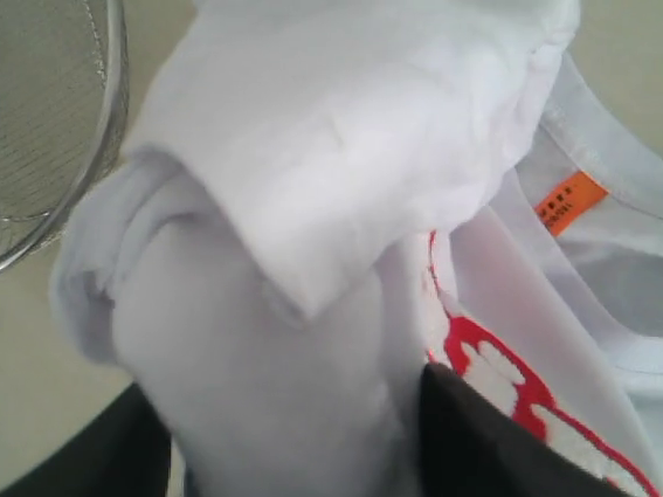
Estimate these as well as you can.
length (the orange neck tag @ x=570, y=202): 3 cm
distance camera to the orange neck tag @ x=570, y=202: 25 cm
